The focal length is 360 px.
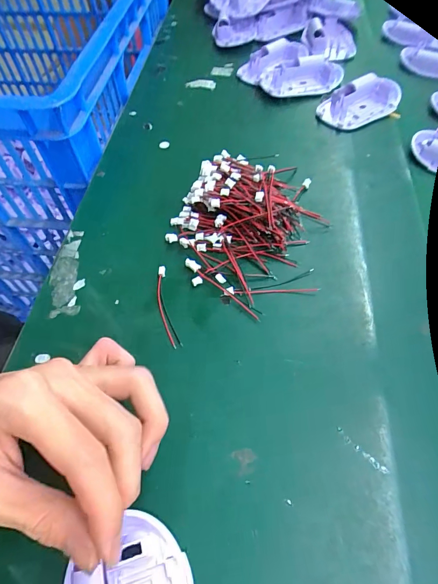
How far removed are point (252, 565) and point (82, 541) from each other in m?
0.085

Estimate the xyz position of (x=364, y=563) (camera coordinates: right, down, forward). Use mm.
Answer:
(72, 135, 177)

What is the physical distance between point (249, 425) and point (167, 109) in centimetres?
36.5

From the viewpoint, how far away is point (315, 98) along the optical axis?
391 mm

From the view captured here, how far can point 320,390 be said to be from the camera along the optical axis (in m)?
0.227

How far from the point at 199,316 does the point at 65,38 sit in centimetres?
66.7

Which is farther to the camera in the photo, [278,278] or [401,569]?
[278,278]

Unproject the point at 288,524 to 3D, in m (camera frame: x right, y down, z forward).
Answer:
(0.037, 0.122, 0.188)

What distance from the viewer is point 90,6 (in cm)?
59.7

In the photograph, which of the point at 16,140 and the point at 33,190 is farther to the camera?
the point at 33,190

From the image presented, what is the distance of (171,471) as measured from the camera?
0.204 m

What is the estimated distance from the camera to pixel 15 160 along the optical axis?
0.357 metres

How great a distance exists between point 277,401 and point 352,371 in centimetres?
5.3

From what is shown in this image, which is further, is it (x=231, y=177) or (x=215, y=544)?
(x=231, y=177)

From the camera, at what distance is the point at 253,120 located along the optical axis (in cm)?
37.8

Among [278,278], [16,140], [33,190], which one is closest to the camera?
[278,278]

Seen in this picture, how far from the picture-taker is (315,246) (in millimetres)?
289

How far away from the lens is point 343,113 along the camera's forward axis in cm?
37.5

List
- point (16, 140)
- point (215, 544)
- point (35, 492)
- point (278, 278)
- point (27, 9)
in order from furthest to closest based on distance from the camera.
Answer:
point (27, 9), point (16, 140), point (278, 278), point (215, 544), point (35, 492)

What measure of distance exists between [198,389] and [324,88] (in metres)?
0.356

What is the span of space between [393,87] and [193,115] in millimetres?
214

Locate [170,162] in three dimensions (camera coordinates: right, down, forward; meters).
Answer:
(-0.048, -0.130, 0.358)

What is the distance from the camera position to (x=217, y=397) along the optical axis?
0.228m
